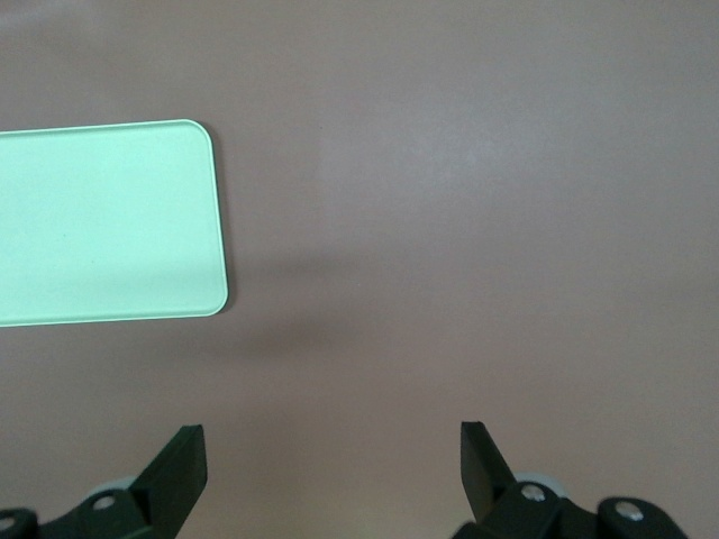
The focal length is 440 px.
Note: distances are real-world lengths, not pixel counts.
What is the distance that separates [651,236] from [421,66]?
0.38 metres

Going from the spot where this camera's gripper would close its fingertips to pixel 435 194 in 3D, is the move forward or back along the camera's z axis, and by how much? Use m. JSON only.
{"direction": "forward", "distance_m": 0.416}

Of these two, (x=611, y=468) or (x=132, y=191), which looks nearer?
(x=132, y=191)

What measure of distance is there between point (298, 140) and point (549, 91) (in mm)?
332

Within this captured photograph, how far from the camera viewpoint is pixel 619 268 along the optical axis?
588 millimetres

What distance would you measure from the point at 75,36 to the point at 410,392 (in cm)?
65.7

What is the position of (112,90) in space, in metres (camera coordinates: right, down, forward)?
(-0.331, -0.240, 0.571)

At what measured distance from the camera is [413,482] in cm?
64.8

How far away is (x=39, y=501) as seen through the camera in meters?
0.67

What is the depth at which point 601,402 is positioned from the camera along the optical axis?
619mm

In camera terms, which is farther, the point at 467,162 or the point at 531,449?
the point at 531,449

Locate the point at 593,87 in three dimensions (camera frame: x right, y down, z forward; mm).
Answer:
(296, -236, 552)

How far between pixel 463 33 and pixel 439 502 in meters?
0.66

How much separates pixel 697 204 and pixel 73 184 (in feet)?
2.75

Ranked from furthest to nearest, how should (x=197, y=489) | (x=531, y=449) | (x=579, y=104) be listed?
(x=531, y=449) > (x=579, y=104) > (x=197, y=489)

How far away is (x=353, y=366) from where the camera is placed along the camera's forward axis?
0.62m

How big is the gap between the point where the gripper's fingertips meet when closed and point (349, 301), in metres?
0.44

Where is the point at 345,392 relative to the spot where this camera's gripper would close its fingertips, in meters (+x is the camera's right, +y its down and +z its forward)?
(-0.014, 0.116, 0.465)

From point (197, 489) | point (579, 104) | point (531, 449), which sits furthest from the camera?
point (531, 449)

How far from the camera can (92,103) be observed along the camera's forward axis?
0.57 m

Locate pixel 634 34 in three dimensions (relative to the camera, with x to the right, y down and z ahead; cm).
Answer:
(34.1, -29.8, 54.0)

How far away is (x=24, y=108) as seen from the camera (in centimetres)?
57.8

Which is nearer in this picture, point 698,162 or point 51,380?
point 698,162

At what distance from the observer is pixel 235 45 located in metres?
0.56

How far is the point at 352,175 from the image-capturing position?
1.901 ft

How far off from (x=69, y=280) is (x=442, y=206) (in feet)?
1.74

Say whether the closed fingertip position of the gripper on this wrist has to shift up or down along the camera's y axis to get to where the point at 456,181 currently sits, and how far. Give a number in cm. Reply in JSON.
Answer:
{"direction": "up", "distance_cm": 17.9}
